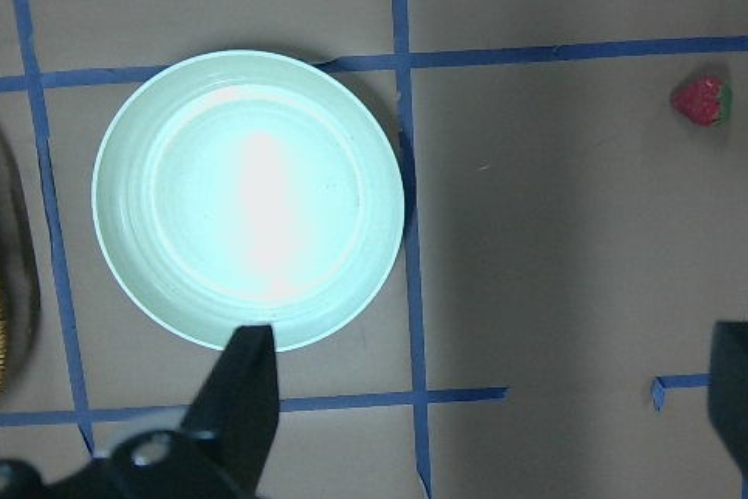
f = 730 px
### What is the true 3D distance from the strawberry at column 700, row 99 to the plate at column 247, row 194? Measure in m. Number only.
0.297

